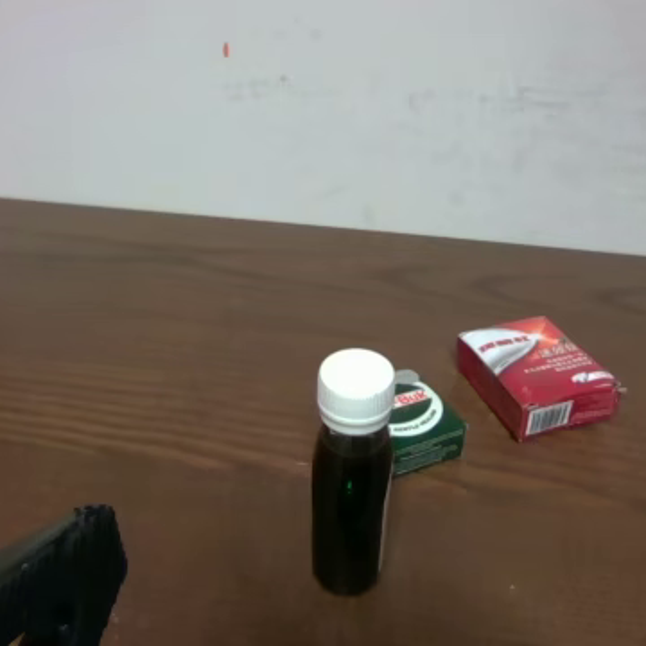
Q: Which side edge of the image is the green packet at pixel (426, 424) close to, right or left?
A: Right
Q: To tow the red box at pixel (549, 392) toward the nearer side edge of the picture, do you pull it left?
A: No
